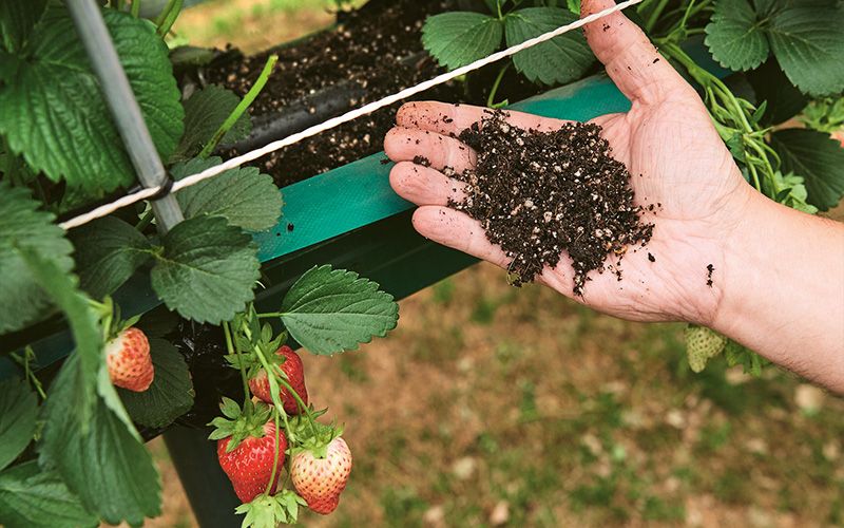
Report the depth value at the red strawberry at column 252, row 462. [inches] Number only.
=> 21.5
What's the camera's distance to the plant stem at column 241, row 107? [inches] Number only.
=> 21.9
width check, the red strawberry at column 252, row 462 vs 0.69 inches: is it wider
True or false?
=> True.
